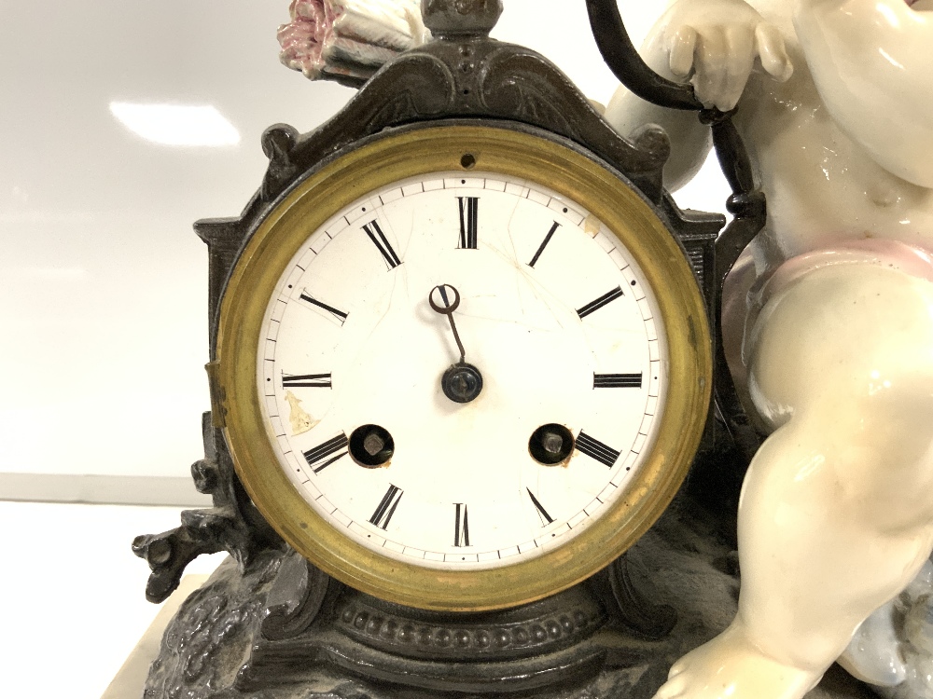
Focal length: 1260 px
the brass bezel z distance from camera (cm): 26
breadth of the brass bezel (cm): 10
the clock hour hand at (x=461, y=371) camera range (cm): 26
